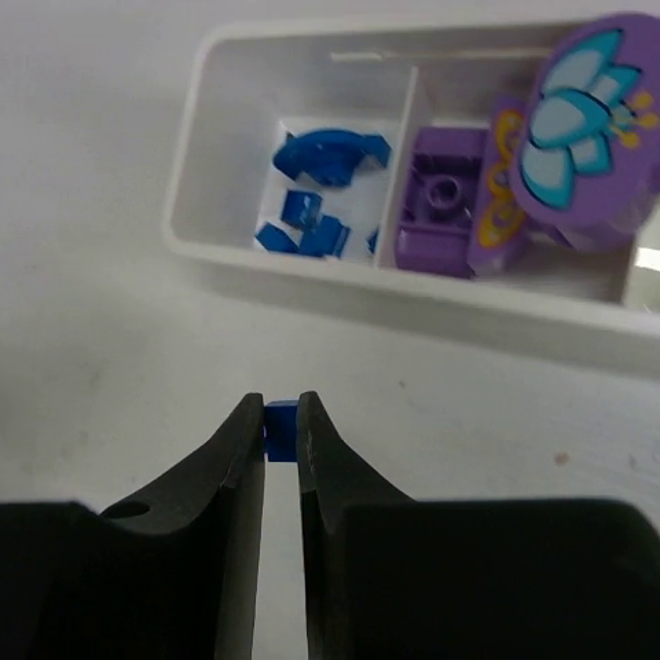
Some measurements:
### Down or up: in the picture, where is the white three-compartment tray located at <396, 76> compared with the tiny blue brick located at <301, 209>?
up

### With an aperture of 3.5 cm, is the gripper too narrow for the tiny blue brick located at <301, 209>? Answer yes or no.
no

